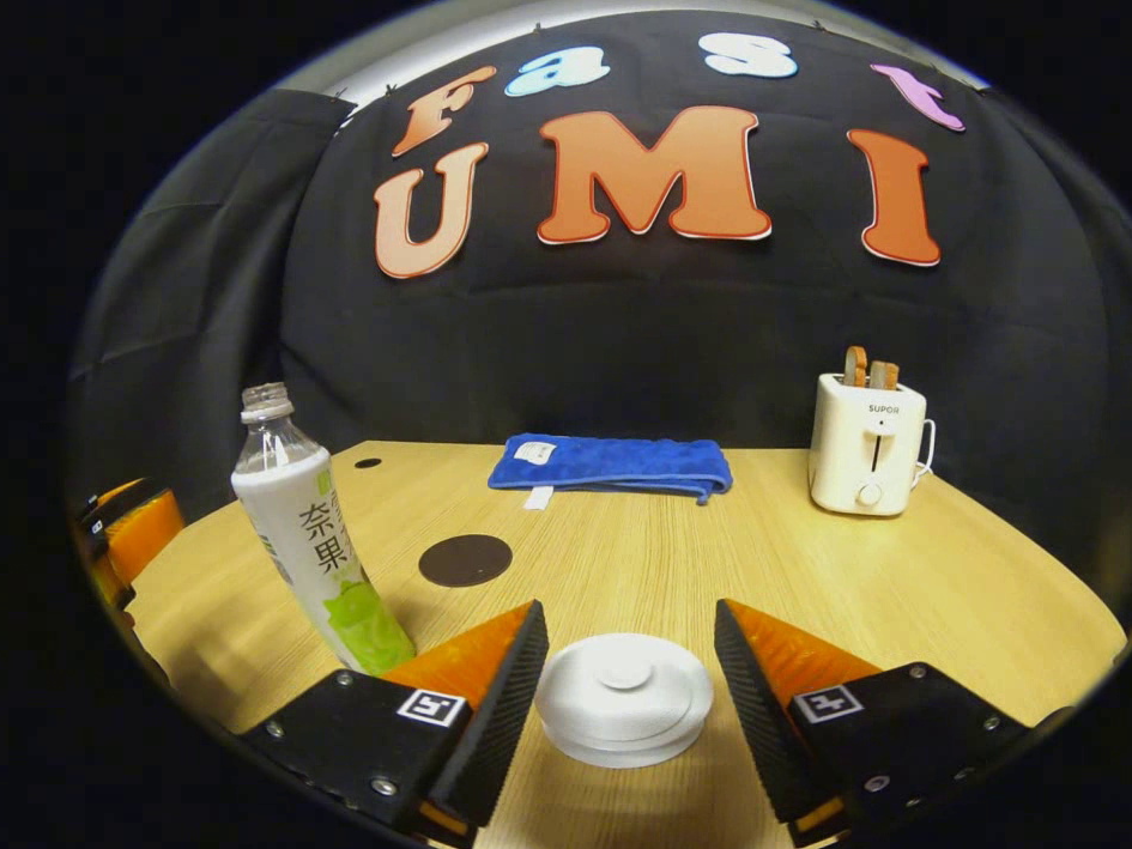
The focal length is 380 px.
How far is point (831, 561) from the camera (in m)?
0.327
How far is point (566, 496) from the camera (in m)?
0.526
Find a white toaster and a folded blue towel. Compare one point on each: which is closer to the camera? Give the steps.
White toaster: pixel (869, 443), depth ≈ 38.4 cm
Folded blue towel: pixel (610, 462), depth ≈ 57.3 cm
Compare the depths: 38.4 < 57.3
Answer: white toaster
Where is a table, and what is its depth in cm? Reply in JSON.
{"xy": [932, 574], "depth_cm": 26.4}
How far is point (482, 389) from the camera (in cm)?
71.0
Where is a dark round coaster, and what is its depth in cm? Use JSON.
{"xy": [465, 561], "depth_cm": 35.3}
